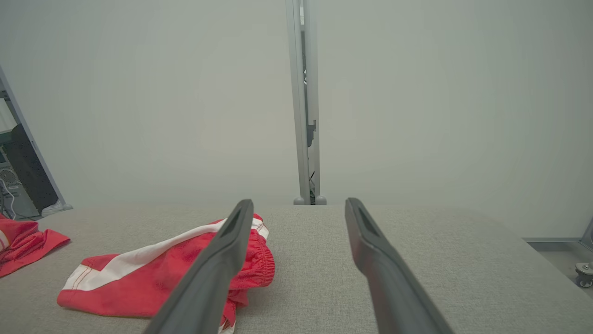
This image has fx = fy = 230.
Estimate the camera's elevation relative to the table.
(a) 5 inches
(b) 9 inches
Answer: b
